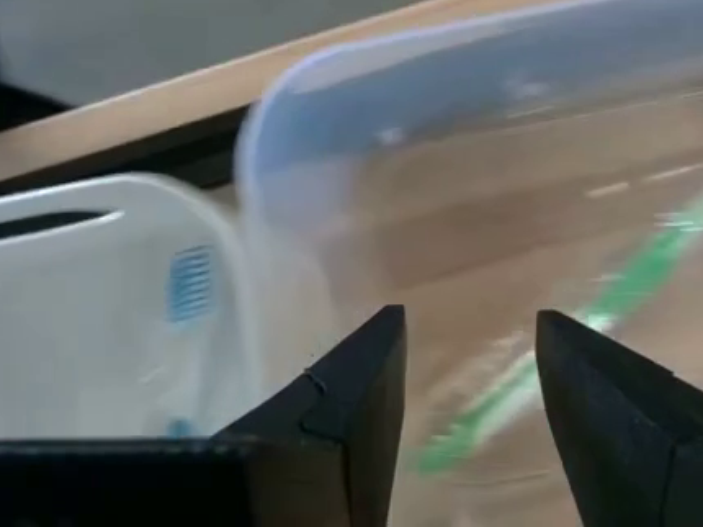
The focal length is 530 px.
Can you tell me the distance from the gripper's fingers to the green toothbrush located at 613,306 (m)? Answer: 0.090 m
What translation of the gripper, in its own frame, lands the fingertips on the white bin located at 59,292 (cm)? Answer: left: 14.4 cm; down: 2.9 cm; forward: 7.7 cm
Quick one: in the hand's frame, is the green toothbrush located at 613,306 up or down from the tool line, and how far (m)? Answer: down: 0.029 m
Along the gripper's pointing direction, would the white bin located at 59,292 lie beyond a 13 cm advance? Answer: no
